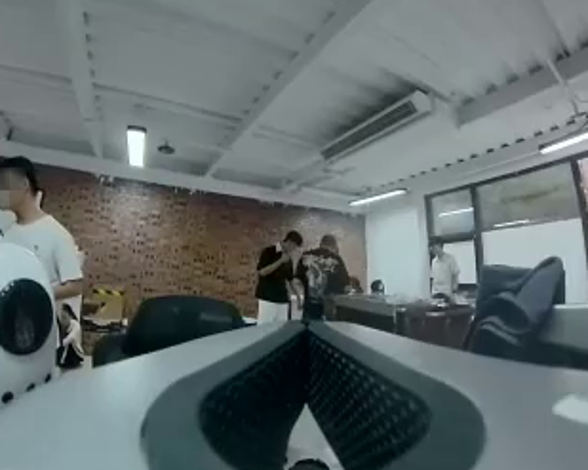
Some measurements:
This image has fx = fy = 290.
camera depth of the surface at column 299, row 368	4.2 in
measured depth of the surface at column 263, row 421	3.5 in
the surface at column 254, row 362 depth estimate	3.3 in
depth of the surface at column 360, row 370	3.3 in
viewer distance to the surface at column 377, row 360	3.2 in
